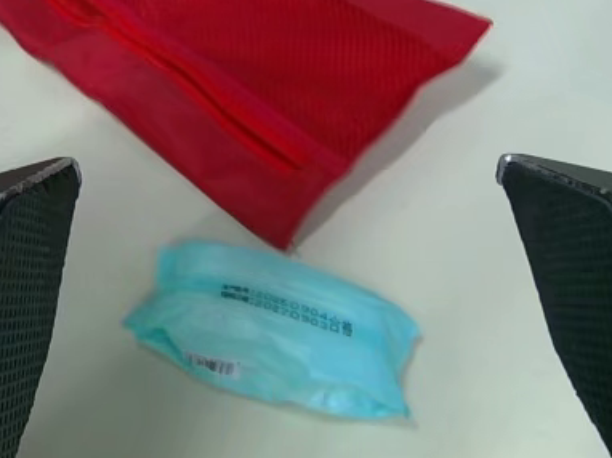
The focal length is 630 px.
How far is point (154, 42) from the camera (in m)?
0.346
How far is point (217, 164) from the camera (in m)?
0.298
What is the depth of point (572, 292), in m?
0.082
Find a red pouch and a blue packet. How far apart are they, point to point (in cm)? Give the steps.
Red pouch: pixel (258, 63), depth ~ 33.6 cm
Blue packet: pixel (258, 324), depth ~ 23.3 cm
Difference across the image ~ 11.1 cm
Depth difference = 33.6 - 23.3 = 10.3 cm
Total distance = sqrt(difference across the image**2 + depth difference**2) = sqrt(11.1**2 + 10.3**2) = 15.1 cm
